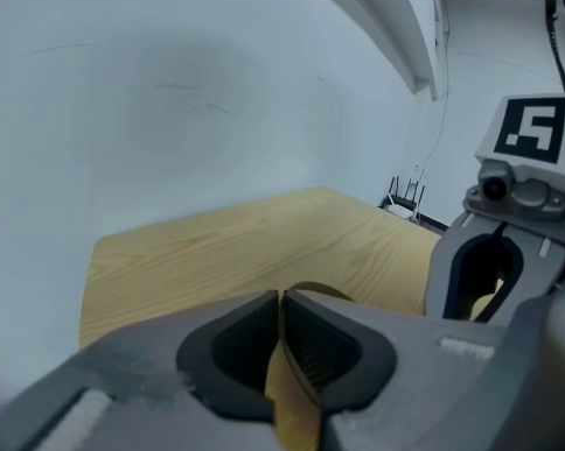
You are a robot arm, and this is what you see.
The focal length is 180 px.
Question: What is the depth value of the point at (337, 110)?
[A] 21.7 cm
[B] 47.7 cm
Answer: B

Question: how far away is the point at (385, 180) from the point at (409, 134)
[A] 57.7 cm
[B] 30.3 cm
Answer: A

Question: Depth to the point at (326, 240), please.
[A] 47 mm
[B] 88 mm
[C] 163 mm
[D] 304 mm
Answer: D

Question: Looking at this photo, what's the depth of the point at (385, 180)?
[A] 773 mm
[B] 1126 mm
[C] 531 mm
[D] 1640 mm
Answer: B

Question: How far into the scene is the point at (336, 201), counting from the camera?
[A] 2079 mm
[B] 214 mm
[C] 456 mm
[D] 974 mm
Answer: C

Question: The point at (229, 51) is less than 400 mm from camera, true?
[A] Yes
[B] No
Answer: A

